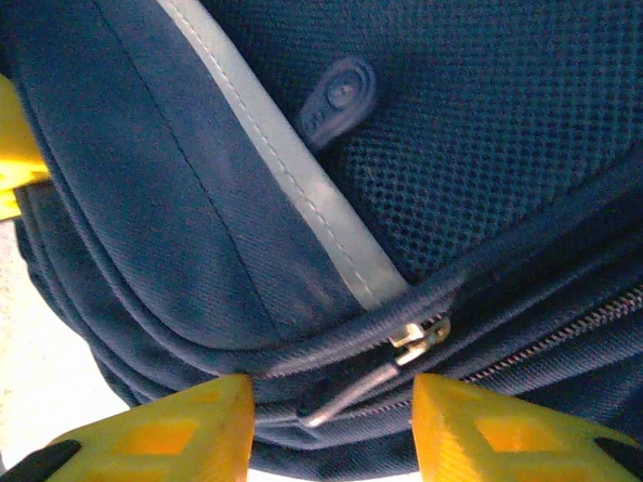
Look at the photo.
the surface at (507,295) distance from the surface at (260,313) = 5.0 cm
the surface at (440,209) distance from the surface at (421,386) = 3.5 cm
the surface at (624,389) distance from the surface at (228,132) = 10.4 cm
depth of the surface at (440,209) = 7.9 cm
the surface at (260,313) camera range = 8.9 cm
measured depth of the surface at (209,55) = 9.2 cm
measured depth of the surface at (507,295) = 8.2 cm
